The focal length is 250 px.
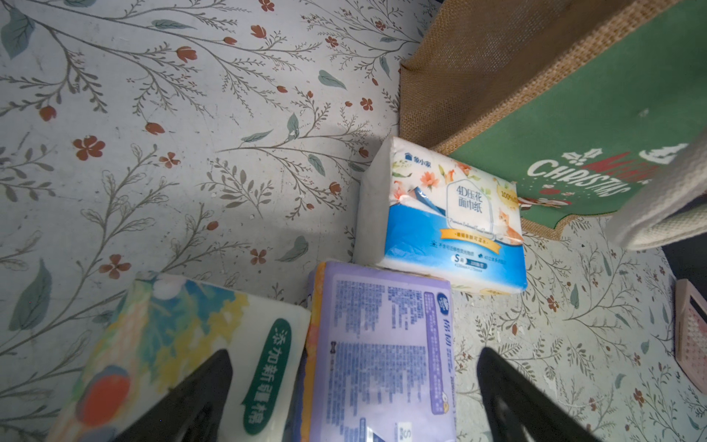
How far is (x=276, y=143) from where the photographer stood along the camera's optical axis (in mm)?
221

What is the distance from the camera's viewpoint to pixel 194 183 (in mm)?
185

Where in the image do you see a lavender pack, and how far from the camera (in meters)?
(382, 345), 0.144 meters

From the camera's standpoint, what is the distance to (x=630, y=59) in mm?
121

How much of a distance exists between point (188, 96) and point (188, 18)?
0.260 feet

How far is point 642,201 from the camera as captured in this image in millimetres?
143

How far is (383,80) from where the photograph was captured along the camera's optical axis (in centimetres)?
30.0

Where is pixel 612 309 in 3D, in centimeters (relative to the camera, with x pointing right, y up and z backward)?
(36.2, -11.6, -34.5)

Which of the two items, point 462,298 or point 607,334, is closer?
point 462,298

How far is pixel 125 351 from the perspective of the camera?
104 millimetres

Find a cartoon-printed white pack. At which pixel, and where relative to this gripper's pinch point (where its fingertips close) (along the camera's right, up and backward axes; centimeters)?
(172, 345), offset (-8.0, -0.1, -1.4)

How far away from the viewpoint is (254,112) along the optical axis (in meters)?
0.22

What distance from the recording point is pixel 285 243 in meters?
0.20

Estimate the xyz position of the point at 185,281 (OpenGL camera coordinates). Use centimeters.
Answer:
(-8.1, -2.8, -12.0)

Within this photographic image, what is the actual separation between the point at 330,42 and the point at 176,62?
15.8 centimetres

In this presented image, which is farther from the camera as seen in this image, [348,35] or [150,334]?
[348,35]

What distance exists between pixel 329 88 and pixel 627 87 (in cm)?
22.5

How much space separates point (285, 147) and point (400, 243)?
0.13 metres

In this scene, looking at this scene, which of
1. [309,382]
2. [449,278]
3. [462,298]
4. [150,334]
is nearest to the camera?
[150,334]

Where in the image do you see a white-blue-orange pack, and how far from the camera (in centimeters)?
[451, 222], 18.0 centimeters
